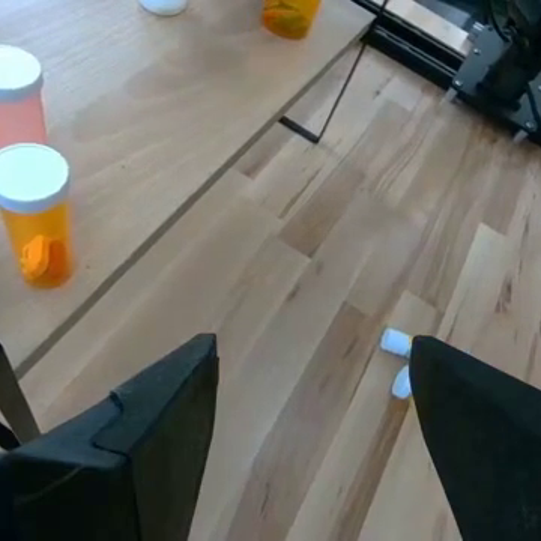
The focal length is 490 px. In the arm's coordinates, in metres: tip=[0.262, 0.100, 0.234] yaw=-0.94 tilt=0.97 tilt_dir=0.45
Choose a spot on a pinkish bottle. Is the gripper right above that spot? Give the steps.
Pinkish bottle: pixel (3, 69)
Where the gripper would land: (193, 518)
Offset right in the picture ≈ -0.110 m
Offset up in the picture ≈ 0.122 m
Picture right, in the arm's axes = (cos(yaw), sin(yaw)) = (cos(-0.94), sin(-0.94)) = (0.590, -0.808)
Picture up, in the arm's axes = (-sin(yaw), cos(yaw)) = (0.808, 0.590)
Move = offset right × picture right + offset up × picture up = -0.110 × (0.590, -0.808) + 0.122 × (0.808, 0.590) = (0.034, 0.161) m
New position = tip + move = (0.262, 0.100) + (0.034, 0.161) = (0.296, 0.261) m
Length of the move = √(0.034² + 0.161²) = 0.165 m
Lined up (within 0.02 m)? 0.165 ≥ 0.02, so no
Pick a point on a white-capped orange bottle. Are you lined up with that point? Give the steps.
White-capped orange bottle: pixel (27, 170)
Where the gripper would land: (193, 518)
Offset right in the picture ≈ -0.088 m
Offset up in the picture ≈ 0.074 m
Picture right, in the arm's axes = (cos(yaw), sin(yaw)) = (cos(-0.94), sin(-0.94)) = (0.590, -0.808)
Picture up, in the arm's axes = (-sin(yaw), cos(yaw)) = (0.808, 0.590)
Move = offset right × picture right + offset up × picture up = -0.088 × (0.590, -0.808) + 0.074 × (0.808, 0.590) = (0.008, 0.115) m
New position = tip + move = (0.262, 0.100) + (0.008, 0.115) = (0.270, 0.215) m
Length of the move = √(0.008² + 0.115²) = 0.115 m
Lined up (within 0.02 m)? 0.115 ≥ 0.02, so no
